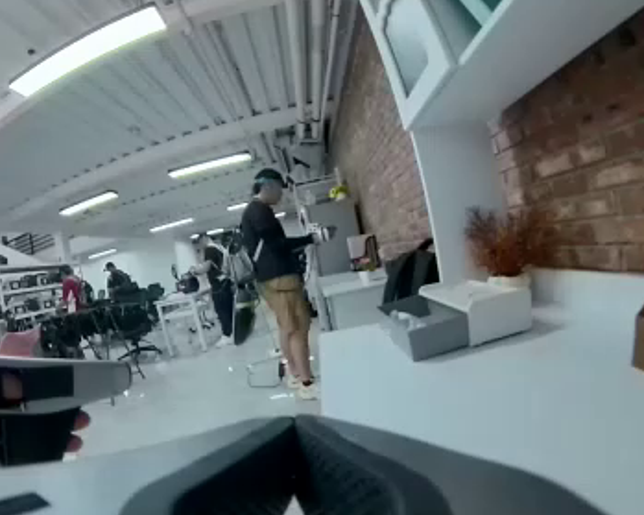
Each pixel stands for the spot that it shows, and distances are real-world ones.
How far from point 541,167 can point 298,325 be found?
5.258 ft

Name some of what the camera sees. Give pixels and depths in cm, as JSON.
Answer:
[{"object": "box", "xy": [429, 335], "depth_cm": 46.2}]

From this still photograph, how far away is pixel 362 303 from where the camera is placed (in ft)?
5.272

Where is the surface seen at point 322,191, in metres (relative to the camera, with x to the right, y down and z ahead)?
(0.005, -0.806, 3.342)

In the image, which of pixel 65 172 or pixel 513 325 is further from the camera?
pixel 65 172

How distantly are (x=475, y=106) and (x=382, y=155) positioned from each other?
1340 millimetres

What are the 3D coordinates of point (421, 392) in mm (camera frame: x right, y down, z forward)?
(146, 192, 368)

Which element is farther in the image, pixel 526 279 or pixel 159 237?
pixel 159 237

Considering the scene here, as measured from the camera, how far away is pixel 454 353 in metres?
0.459

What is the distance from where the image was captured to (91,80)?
67.07 inches

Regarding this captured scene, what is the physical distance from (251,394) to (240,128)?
9.892 feet

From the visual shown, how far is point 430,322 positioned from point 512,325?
0.216 meters

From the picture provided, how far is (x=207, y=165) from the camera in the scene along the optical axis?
3440 millimetres

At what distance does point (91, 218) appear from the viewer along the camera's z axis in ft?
11.599

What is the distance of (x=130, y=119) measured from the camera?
96.35 inches

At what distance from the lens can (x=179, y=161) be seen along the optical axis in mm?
3498

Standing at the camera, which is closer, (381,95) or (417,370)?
(417,370)

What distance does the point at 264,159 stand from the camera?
3.913 metres
